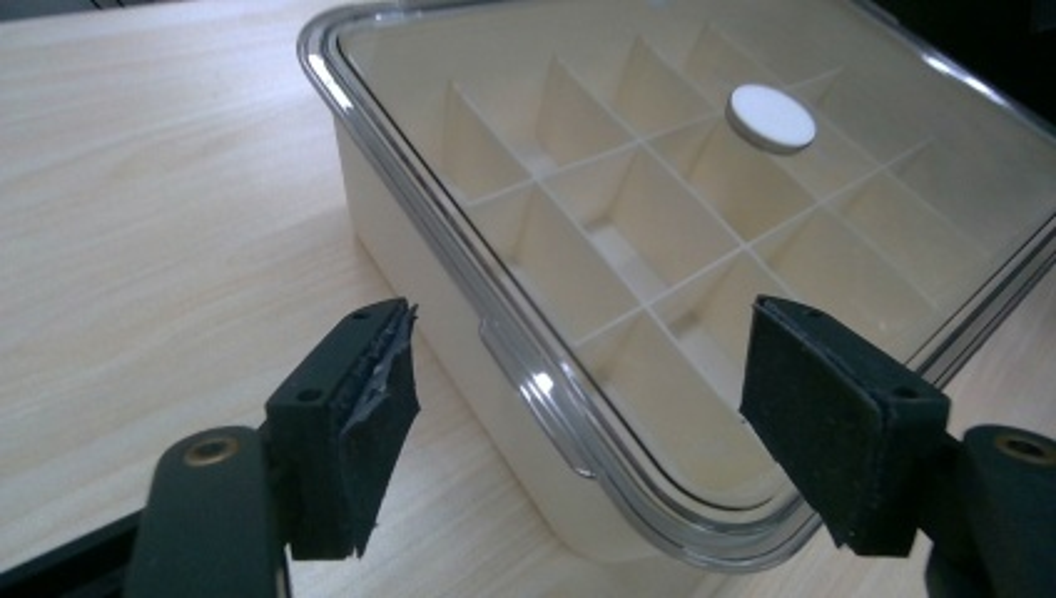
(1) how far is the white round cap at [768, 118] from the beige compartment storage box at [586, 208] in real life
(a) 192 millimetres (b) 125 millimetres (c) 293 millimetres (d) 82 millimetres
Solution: d
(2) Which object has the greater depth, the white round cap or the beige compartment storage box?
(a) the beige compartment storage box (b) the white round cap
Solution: a
